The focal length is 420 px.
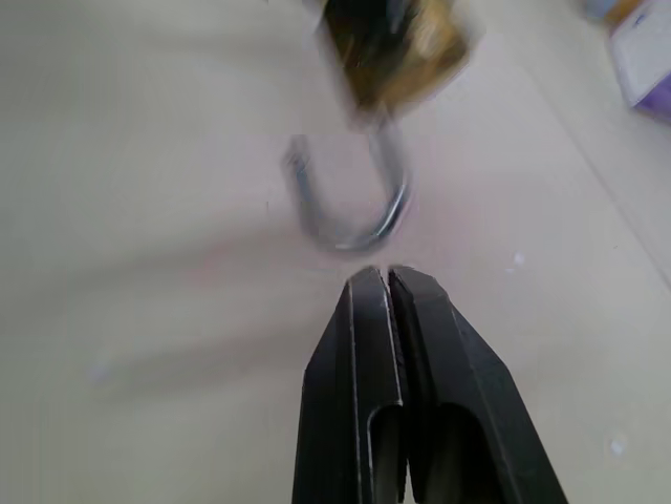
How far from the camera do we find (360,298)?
7.9 cm

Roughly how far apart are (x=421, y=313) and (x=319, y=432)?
26mm

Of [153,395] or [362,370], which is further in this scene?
[153,395]

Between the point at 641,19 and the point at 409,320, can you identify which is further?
the point at 641,19

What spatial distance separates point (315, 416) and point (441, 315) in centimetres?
2.7

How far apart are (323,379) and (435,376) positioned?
0.67 inches

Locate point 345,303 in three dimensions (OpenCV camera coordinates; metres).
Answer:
(0.003, 0.010, 0.079)

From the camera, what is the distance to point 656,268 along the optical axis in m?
0.228

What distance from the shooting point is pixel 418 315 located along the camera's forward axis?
0.070 metres

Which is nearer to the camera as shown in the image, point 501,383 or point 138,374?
point 501,383

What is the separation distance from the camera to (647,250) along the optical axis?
231 mm

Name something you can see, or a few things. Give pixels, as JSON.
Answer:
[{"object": "silvery shackle", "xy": [396, 206]}]

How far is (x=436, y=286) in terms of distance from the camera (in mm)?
79

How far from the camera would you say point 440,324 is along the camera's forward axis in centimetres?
6.9

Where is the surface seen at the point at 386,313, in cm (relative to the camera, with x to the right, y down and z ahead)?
(1.0, 1.2, 7.5)

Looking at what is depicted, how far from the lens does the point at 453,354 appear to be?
0.210 ft

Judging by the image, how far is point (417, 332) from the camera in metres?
0.068

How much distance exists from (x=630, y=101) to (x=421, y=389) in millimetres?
335
